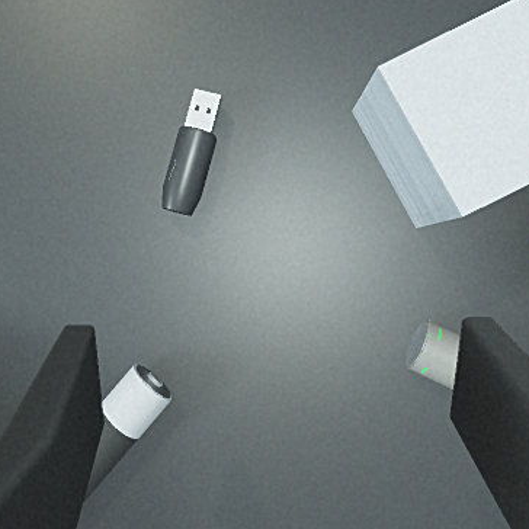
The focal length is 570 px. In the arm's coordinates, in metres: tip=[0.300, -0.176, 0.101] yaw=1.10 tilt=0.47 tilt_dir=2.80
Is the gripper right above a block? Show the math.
Block: at (478, 114)
Where the gripper would land: (271, 334)
Offset right in the picture ~ 0.049 m
Offset up in the picture ~ 0.054 m
Picture right, in the arm's axes = (cos(yaw), sin(yaw)) = (cos(1.10), sin(1.10)) = (0.454, 0.891)
Picture up, in the arm's axes = (-sin(yaw), cos(yaw)) = (-0.891, 0.454)
Move = offset right * picture right + offset up * picture up = 0.049 * (0.454, 0.891) + 0.054 * (-0.891, 0.454) = (-0.026, 0.068) m
Target = tip + move = (0.300, -0.176) + (-0.026, 0.068) = (0.274, -0.108) m
Length of the move = sqrt((-0.026)**2 + 0.068**2) = 0.073 m
Lined up (within 0.02 m)? 0.073 >= 0.02, so no
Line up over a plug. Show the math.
Plug: at (192, 154)
Where the gripper would land: (271, 334)
Offset right in the picture ~ -0.022 m
Offset up in the picture ~ 0.052 m
Picture right, in the arm's axes = (cos(yaw), sin(yaw)) = (cos(1.10), sin(1.10)) = (0.454, 0.891)
Picture up, in the arm's axes = (-sin(yaw), cos(yaw)) = (-0.891, 0.454)
Move = offset right * picture right + offset up * picture up = -0.022 * (0.454, 0.891) + 0.052 * (-0.891, 0.454) = (-0.056, 0.004) m
Target = tip + move = (0.300, -0.176) + (-0.056, 0.004) = (0.244, -0.172) m
Length of the move = sqrt((-0.056)**2 + 0.004**2) = 0.056 m
Lined up already (within 0.02 m)? 0.056 >= 0.02, so no
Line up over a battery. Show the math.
Battery: at (127, 419)
Where the gripper would land: (271, 334)
Offset right in the picture ~ -0.040 m
Offset up in the picture ~ -0.020 m
Picture right, in the arm's axes = (cos(yaw), sin(yaw)) = (cos(1.10), sin(1.10)) = (0.454, 0.891)
Picture up, in the arm's axes = (-sin(yaw), cos(yaw)) = (-0.891, 0.454)
Move = offset right * picture right + offset up * picture up = -0.040 * (0.454, 0.891) + (-0.020) * (-0.891, 0.454) = (0.000, -0.045) m
Target = tip + move = (0.300, -0.176) + (0.000, -0.045) = (0.300, -0.221) m
Length of the move = sqrt(0.000**2 + (-0.045)**2) = 0.045 m
Lined up already (within 0.02 m)? 0.045 >= 0.02, so no
